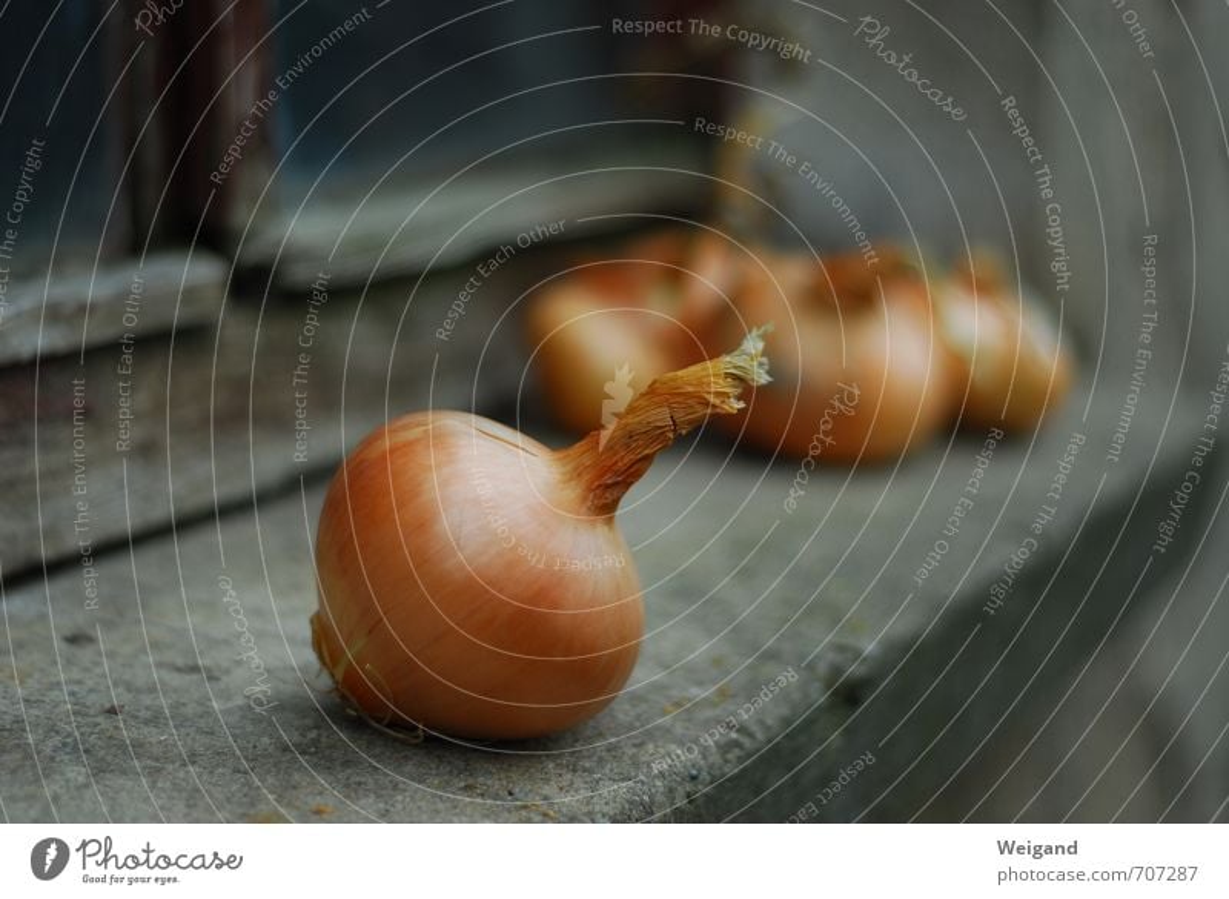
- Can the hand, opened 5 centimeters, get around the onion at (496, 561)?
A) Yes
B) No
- B
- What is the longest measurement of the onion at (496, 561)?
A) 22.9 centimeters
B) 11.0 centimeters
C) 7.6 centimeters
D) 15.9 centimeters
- B
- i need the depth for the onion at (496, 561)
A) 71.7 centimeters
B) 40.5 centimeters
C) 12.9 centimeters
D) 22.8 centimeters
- B
